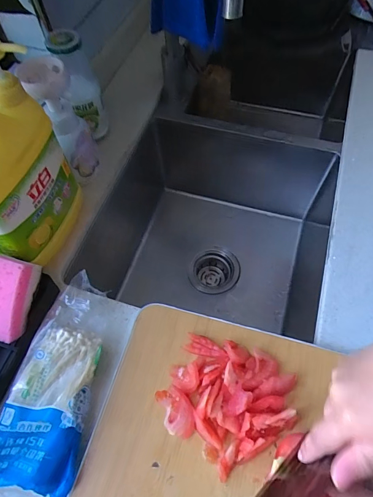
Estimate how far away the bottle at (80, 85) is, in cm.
53.8
